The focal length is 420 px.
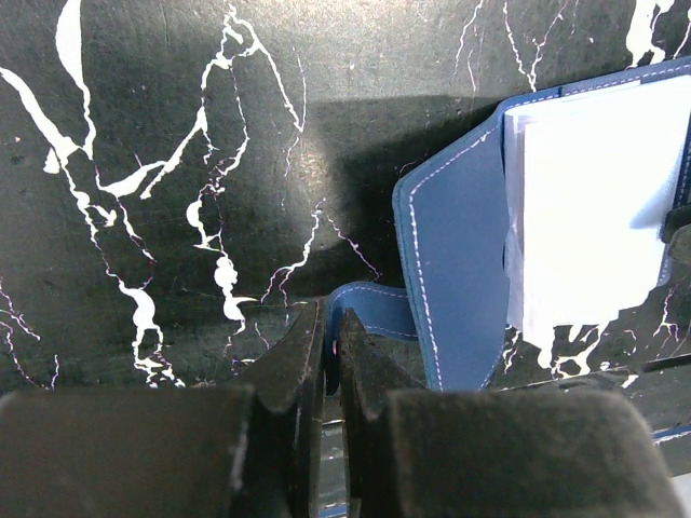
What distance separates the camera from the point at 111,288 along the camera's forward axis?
154 millimetres

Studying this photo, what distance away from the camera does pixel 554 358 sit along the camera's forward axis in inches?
9.09

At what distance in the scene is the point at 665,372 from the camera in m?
0.265

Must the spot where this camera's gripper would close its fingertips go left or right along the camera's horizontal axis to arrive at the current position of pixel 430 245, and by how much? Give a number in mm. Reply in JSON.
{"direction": "right", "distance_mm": 28}

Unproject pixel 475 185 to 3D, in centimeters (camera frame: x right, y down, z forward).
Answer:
(4.4, -2.5, 13.6)

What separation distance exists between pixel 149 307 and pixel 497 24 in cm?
16.1

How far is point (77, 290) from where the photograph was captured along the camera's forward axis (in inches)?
5.94

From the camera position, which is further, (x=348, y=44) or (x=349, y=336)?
(x=348, y=44)

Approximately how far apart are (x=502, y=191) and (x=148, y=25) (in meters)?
0.126

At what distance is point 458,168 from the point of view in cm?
12.7

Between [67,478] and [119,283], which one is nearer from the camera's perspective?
[67,478]

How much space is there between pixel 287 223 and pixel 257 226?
0.011m

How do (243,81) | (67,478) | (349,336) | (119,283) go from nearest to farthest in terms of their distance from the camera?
(67,478) < (349,336) < (243,81) < (119,283)

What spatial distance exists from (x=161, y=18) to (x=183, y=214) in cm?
6.0

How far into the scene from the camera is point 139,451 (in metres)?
0.031

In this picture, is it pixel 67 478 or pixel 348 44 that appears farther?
pixel 348 44

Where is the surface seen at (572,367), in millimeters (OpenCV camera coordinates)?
(134, 60, 239)

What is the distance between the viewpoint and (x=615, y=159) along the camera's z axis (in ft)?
0.497

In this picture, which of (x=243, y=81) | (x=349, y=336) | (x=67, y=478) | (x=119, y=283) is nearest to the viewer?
(x=67, y=478)

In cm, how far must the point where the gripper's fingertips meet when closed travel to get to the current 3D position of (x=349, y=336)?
3.7

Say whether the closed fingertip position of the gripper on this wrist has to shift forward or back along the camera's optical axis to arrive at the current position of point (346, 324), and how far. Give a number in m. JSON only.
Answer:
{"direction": "back", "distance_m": 0.026}

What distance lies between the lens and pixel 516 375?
229 mm

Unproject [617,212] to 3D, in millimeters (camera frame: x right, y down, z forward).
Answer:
(107, -19, 161)

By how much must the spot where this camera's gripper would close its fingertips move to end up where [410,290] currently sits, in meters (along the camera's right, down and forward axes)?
(0.023, -0.011, -0.026)

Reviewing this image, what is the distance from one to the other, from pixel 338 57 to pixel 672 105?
119 mm

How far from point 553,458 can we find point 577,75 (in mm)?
171

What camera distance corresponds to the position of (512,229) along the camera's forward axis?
16.0 cm
